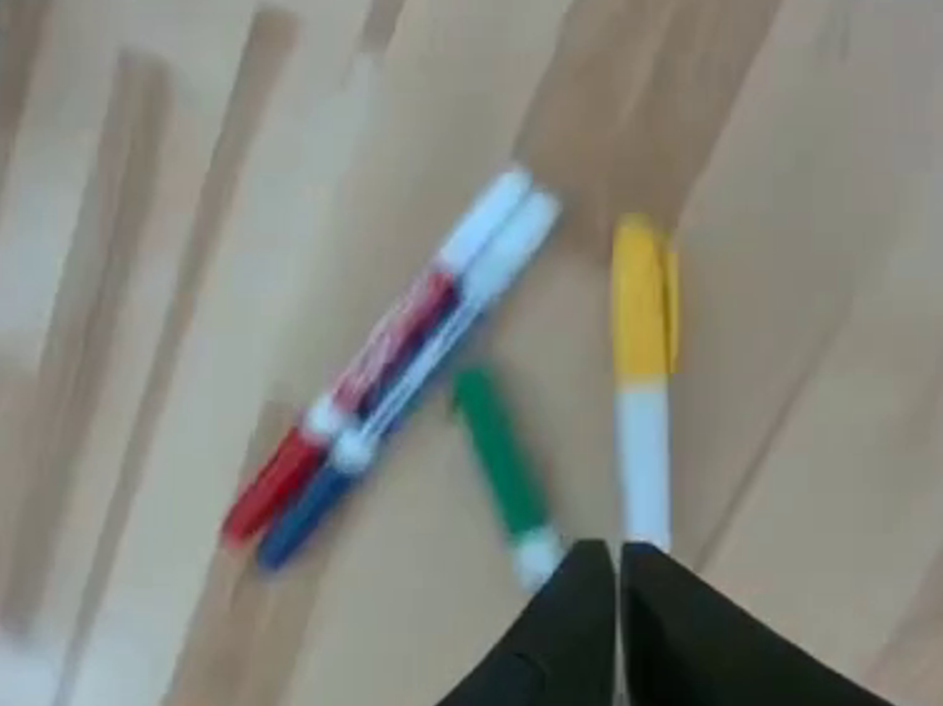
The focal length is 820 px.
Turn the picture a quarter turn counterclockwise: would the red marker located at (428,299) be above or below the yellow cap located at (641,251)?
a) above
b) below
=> b)
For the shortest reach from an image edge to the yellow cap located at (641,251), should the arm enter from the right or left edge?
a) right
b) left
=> a)
